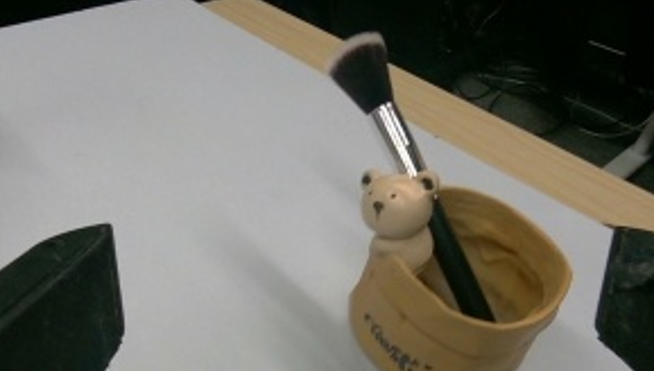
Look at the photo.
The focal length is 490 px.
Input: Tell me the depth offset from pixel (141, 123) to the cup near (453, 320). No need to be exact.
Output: -8 inches
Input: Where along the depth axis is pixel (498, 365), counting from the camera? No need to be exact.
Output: 7 inches
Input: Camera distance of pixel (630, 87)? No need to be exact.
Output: 70 inches
